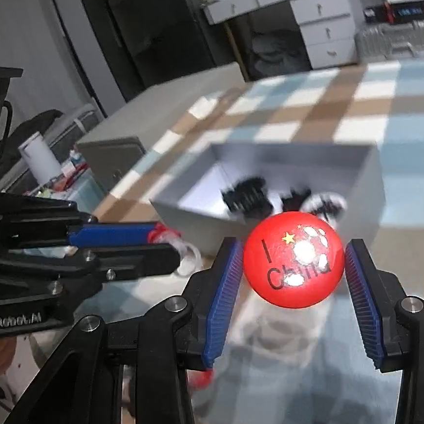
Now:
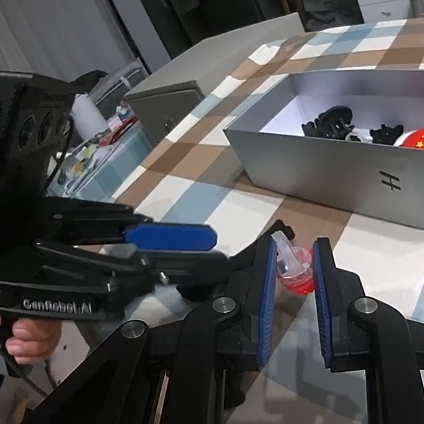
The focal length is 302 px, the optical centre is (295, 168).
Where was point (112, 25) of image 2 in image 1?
[68, 62]
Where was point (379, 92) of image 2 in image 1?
[287, 161]
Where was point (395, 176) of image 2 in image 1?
hidden
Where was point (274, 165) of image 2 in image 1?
[193, 233]
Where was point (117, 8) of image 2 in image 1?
[74, 45]
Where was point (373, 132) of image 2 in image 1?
[283, 198]
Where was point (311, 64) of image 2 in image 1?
[243, 120]
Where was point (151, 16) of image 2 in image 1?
[105, 55]
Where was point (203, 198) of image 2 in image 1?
hidden
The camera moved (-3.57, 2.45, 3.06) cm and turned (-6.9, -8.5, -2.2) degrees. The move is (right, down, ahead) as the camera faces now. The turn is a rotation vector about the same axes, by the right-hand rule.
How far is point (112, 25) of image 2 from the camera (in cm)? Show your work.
In image 1: (68, 62)
Lens distortion: too large to triangulate
Depth: about 261.2 cm
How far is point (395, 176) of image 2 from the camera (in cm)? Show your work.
In image 1: hidden, so can't triangulate
Depth: about 16.0 cm
